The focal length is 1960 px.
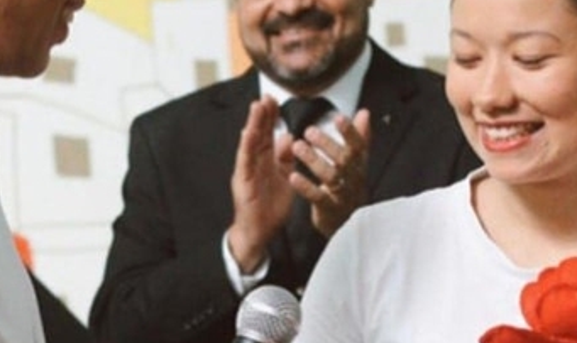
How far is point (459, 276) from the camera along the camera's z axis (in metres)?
2.12

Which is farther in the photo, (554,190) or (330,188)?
(330,188)

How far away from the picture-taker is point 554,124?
206cm

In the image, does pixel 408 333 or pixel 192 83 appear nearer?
pixel 408 333

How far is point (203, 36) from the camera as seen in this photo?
5.59 m

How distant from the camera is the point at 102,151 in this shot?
18.1ft

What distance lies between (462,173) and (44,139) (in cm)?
274

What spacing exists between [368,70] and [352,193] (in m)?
0.38

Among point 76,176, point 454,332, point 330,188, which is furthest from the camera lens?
point 76,176

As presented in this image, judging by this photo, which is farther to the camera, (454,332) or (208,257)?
(208,257)

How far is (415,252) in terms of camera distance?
215 cm

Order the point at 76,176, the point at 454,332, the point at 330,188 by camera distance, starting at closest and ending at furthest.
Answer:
the point at 454,332, the point at 330,188, the point at 76,176

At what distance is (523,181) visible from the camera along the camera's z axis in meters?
2.09

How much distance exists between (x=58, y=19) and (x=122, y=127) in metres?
3.93

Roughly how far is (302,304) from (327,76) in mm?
872

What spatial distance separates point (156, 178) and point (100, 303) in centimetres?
21

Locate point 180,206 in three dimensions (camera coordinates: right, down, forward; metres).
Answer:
(-0.17, 0.05, 3.04)

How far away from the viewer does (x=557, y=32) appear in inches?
81.3

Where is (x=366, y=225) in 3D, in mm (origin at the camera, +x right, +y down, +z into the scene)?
(86, 60, 2180)

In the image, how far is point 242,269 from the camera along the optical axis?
2.79 m

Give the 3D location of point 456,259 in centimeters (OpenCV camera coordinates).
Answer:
(18, 10, 214)

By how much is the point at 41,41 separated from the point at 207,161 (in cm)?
145

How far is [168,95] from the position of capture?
18.3ft
